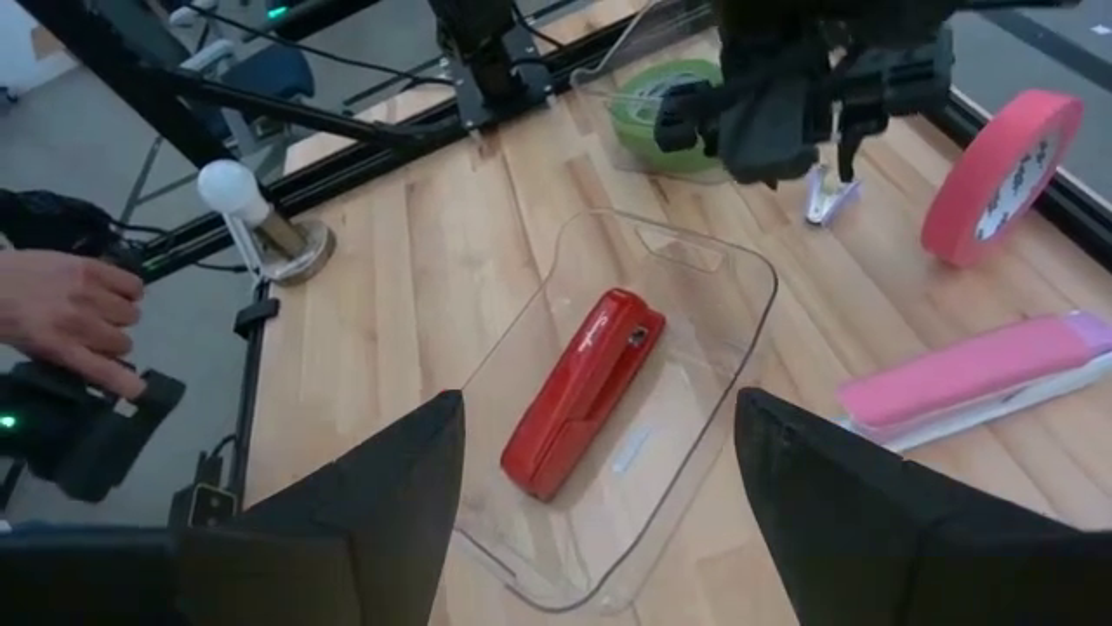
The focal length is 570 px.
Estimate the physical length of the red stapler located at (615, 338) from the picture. about 16.8 cm
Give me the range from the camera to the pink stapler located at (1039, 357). about 32.0 cm
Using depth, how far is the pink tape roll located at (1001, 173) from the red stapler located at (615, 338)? about 26.5 cm
